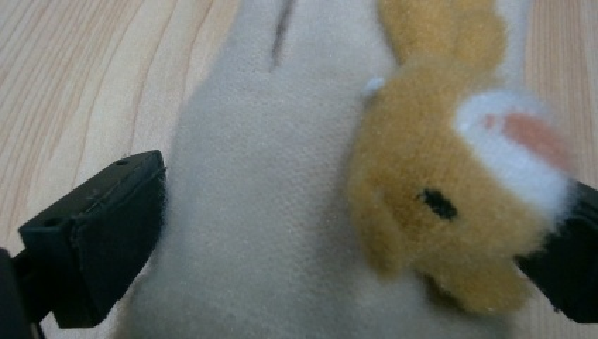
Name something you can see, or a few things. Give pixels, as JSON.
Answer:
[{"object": "plush rabbit", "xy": [411, 158]}]

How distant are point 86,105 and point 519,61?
6.23 inches

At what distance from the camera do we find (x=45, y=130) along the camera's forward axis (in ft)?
0.345

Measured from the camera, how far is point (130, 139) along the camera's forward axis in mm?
104

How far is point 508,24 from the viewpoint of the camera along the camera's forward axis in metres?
0.117

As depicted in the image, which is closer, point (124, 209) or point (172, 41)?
point (124, 209)

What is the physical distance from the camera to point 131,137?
104mm

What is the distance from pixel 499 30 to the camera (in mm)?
106

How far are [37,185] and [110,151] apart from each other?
0.025m

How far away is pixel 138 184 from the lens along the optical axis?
0.227 feet

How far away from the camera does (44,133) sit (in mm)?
105

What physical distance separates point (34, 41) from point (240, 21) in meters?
0.083

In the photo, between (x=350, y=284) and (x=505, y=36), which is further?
(x=505, y=36)

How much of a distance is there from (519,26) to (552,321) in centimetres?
10.6

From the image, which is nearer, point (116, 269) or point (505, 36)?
point (116, 269)

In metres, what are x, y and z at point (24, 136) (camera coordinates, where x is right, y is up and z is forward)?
(-0.094, 0.012, 0.104)

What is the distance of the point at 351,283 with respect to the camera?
0.075 metres

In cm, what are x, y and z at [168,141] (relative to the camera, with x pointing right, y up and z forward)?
(-4.3, 0.9, 10.0)
